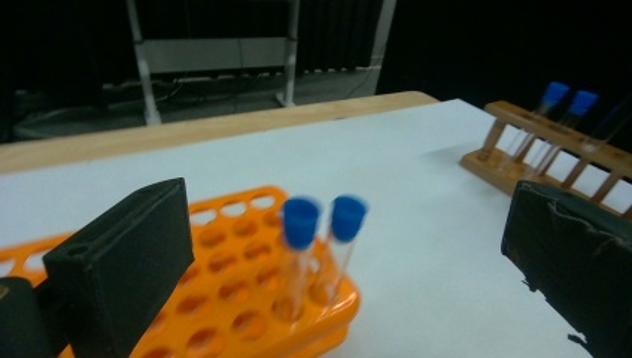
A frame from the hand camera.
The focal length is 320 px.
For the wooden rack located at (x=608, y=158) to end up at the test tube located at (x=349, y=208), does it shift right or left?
left

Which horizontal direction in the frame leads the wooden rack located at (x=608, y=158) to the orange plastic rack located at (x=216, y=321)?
left

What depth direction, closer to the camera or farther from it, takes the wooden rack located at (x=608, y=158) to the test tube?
closer

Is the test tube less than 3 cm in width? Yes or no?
yes

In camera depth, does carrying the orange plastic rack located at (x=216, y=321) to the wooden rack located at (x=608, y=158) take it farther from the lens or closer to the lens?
farther

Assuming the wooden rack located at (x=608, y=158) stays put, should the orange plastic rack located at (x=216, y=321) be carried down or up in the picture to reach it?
up

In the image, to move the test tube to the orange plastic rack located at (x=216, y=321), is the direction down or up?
down

